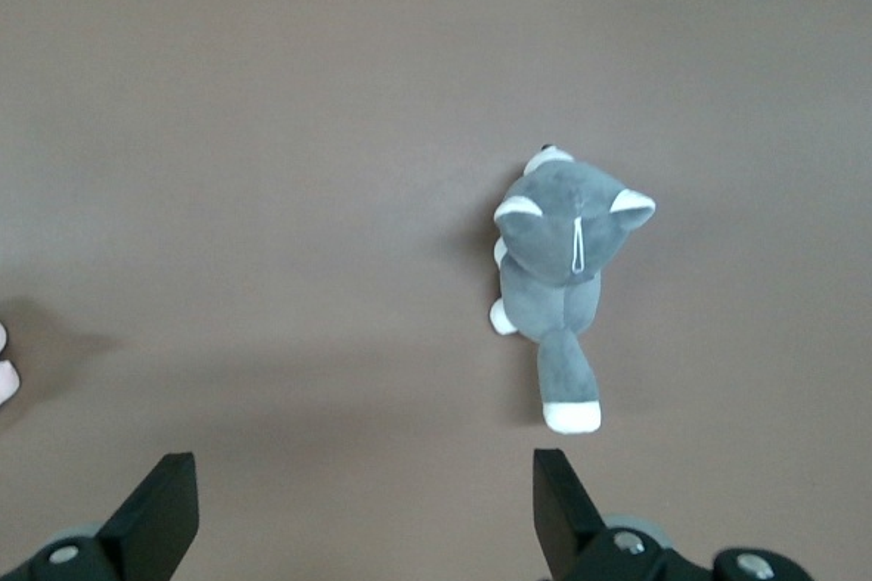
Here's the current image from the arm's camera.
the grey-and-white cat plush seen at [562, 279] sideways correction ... right: 0.160 m
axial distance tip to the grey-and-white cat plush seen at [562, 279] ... 0.359 m
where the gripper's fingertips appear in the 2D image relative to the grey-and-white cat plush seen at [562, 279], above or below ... below
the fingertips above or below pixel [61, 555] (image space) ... above
